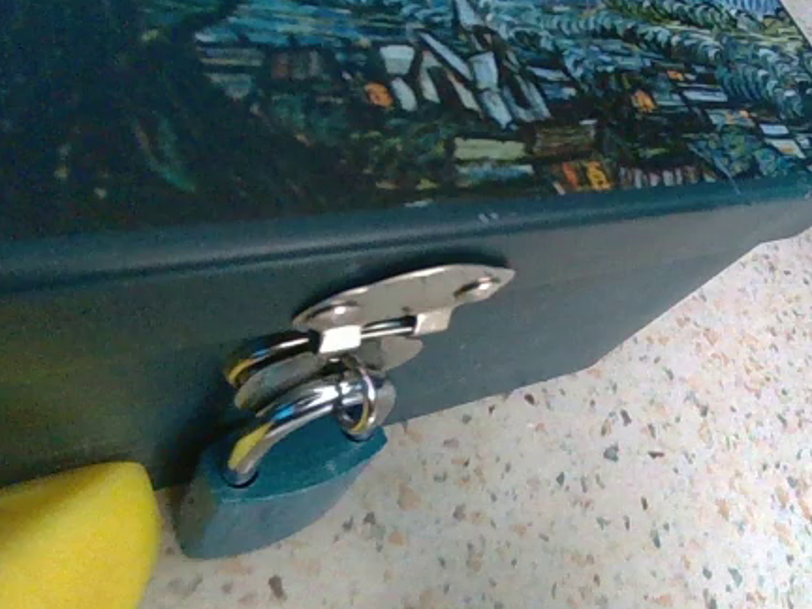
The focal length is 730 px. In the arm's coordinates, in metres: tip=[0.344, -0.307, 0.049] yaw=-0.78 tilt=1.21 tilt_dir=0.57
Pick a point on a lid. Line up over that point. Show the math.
Lid: pixel (196, 4)
Where the gripper would land: (399, 573)
Error right in the image: about -0.053 m
Error up in the image: about 0.024 m
Image right, in the arm's axes = (cos(yaw), sin(yaw)) = (cos(-0.78), sin(-0.78)) = (0.711, -0.703)
Image up, in the arm's axes = (-sin(yaw), cos(yaw)) = (0.703, 0.711)
Move = error right * image right + error up * image up = -0.053 * (0.711, -0.703) + 0.024 * (0.703, 0.711) = (-0.021, 0.054) m
Goal = tip + move = (0.344, -0.307) + (-0.021, 0.054) = (0.323, -0.253) m
Distance to move = sqrt((-0.021)^2 + 0.054^2) = 0.058 m
Lined up already (within 0.02 m)? 0.058 >= 0.02, so no
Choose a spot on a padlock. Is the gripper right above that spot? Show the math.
Padlock: pixel (250, 497)
Where the gripper would land: (399, 573)
Error right in the image: about -0.030 m
Error up in the image: about -0.001 m
Image right, in the arm's axes = (cos(yaw), sin(yaw)) = (cos(-0.78), sin(-0.78)) = (0.711, -0.703)
Image up, in the arm's axes = (-sin(yaw), cos(yaw)) = (0.703, 0.711)
Move = error right * image right + error up * image up = -0.030 * (0.711, -0.703) + (-0.001) * (0.703, 0.711) = (-0.022, 0.020) m
Goal = tip + move = (0.344, -0.307) + (-0.022, 0.020) = (0.322, -0.287) m
Distance to move = sqrt((-0.022)^2 + 0.020^2) = 0.030 m
Lined up (within 0.02 m)? 0.030 >= 0.02, so no
